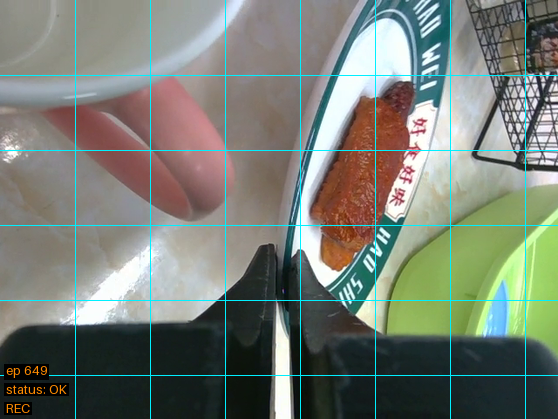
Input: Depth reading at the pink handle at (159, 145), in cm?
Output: 7.2cm
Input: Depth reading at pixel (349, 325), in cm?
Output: 7.7cm
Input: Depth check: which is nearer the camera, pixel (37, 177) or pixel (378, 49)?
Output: pixel (37, 177)
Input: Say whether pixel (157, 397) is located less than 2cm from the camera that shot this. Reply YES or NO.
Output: NO
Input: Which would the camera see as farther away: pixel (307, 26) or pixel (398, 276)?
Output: pixel (398, 276)
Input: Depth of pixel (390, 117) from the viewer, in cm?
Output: 19.9cm
